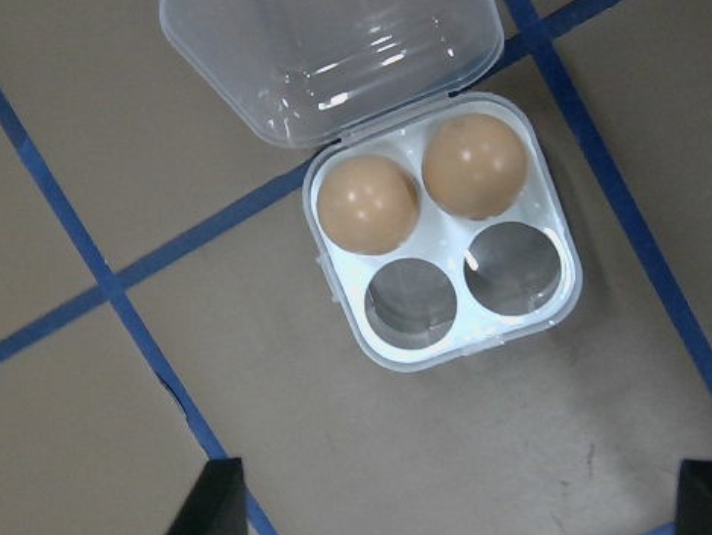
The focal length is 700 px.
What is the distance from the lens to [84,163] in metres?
0.349

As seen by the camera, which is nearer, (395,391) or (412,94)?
(412,94)

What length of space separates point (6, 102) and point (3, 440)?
0.182 meters

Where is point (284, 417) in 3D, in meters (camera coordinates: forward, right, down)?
(0.362, -0.036, 0.076)

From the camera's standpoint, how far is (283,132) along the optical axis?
0.318 meters

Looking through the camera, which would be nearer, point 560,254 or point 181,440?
point 560,254

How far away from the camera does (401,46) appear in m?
0.308

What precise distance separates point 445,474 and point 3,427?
0.240 metres

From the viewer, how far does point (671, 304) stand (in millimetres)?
314

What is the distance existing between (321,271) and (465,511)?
5.59 inches

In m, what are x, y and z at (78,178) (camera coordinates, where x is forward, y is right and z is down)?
(0.351, -0.136, -0.044)

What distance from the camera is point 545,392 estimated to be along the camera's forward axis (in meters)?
0.334

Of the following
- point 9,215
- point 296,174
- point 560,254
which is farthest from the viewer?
point 9,215

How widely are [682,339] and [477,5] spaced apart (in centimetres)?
17.7

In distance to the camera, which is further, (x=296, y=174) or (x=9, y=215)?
(x=9, y=215)

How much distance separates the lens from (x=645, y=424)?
329mm

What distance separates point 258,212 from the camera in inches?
13.36

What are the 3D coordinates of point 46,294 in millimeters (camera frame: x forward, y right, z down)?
(369, -159, 13)

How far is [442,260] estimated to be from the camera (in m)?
0.297

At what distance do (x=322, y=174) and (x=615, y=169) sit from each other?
0.130 m

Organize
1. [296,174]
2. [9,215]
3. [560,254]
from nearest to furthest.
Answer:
[560,254] < [296,174] < [9,215]

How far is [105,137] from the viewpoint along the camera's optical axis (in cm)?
34.4

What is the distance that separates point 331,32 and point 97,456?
0.254 m
